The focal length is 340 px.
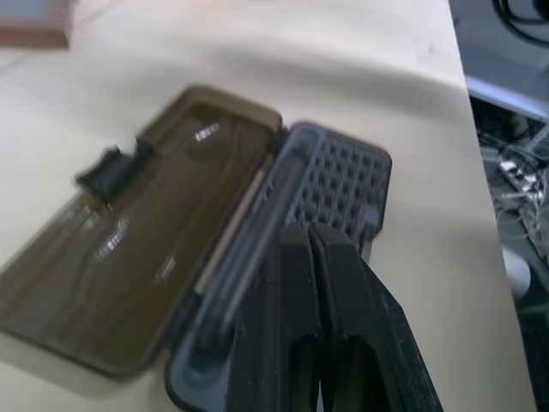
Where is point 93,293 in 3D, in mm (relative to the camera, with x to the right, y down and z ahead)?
(-83, 40, 153)

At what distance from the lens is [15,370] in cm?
13.4

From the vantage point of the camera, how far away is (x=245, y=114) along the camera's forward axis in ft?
0.87

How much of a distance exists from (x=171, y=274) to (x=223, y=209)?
1.99 inches

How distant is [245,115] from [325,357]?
230mm

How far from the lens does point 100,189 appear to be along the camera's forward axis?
19.0 cm

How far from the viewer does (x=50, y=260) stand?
0.536 ft

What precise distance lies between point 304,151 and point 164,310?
13.8 cm

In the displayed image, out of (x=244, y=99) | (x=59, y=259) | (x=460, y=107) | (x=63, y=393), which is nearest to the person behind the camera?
(x=63, y=393)

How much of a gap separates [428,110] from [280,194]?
216 millimetres

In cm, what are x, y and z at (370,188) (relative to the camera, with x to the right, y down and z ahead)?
(6.3, -1.2, 22.5)

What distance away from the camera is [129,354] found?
139 millimetres

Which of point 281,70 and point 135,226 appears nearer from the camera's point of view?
point 135,226

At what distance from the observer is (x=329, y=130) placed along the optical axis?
0.26 meters

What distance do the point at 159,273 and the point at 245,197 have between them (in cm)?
7.0

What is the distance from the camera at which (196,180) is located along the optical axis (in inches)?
8.30

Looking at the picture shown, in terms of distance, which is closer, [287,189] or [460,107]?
[287,189]

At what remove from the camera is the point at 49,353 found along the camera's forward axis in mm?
139

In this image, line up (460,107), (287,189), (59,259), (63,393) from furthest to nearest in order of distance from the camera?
(460,107) → (287,189) → (59,259) → (63,393)

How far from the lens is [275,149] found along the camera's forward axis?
0.24 metres

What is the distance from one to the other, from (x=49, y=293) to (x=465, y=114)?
377 mm

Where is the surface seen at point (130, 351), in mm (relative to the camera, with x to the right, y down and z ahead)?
(-60, 60, 140)

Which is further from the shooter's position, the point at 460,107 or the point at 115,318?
the point at 460,107
